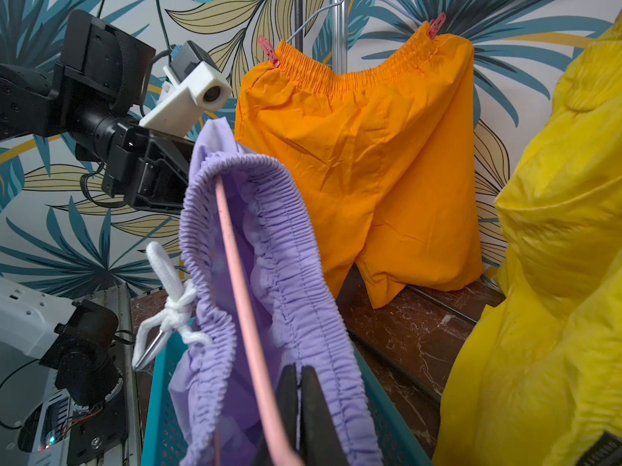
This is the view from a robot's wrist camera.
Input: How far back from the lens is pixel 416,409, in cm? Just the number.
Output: 40.0
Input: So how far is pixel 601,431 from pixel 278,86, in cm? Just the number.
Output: 51.8
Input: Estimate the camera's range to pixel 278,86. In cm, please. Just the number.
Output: 47.2
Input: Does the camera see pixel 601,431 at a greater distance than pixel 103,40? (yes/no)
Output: No.
